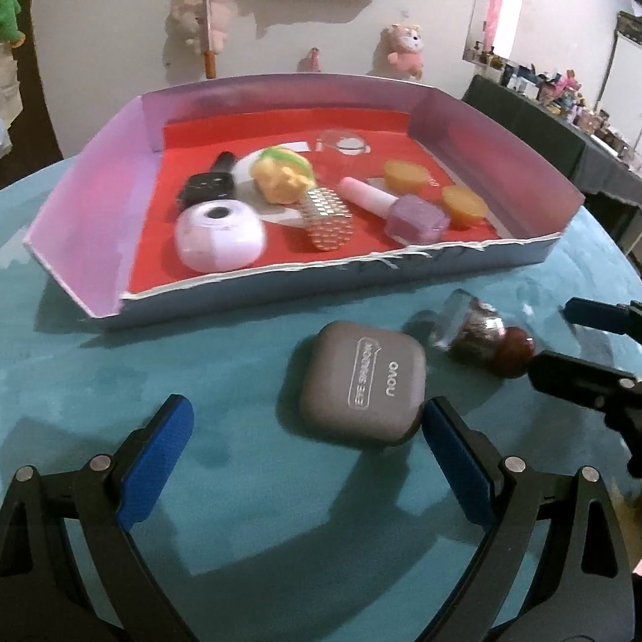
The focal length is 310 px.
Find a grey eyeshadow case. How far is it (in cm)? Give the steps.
Location: (364, 384)
Endpoints: (307, 371), (424, 396)
Span in pixels = sqrt((424 - 307)^2 + (396 - 371)^2) = 120 px
Real span: about 4.7 cm
Distance = focal length * real span / span in pixels = 310 * 4.7 / 120 = 12.1 cm
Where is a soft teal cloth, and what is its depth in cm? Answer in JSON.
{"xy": [273, 536], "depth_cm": 9.2}
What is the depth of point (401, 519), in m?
0.096
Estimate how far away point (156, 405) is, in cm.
11.8
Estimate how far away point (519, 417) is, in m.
0.120
